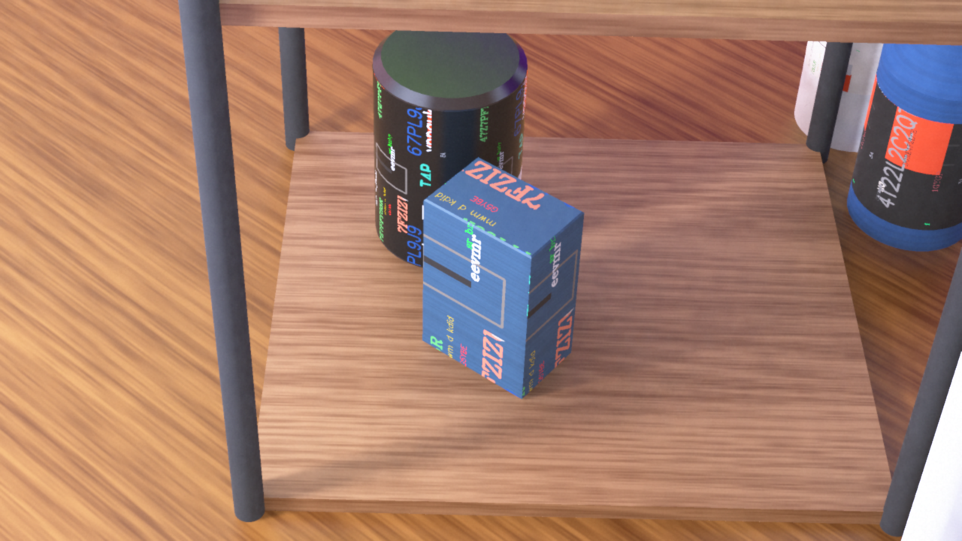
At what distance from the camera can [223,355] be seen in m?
0.686

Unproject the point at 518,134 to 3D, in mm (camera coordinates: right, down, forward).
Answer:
(18, -66, 828)

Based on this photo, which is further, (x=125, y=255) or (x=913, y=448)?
(x=125, y=255)

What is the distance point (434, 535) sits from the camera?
2.479 ft

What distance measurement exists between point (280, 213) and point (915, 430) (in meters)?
0.359

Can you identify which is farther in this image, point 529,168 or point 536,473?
point 529,168

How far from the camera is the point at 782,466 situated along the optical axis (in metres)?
0.778

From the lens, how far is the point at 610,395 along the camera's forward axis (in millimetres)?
807

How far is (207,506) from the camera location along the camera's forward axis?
2.506 ft

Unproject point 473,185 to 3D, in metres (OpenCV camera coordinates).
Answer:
(-0.004, -0.038, 0.774)

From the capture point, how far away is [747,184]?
3.027 feet

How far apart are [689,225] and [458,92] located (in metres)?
0.168

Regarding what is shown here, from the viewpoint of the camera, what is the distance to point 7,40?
1.012 meters

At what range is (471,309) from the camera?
2.589 ft

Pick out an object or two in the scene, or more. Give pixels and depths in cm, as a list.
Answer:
- box (500,276): 76.2 cm

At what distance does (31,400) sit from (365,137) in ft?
0.795

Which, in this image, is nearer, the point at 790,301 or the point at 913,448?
the point at 913,448

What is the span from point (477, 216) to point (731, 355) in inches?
6.12
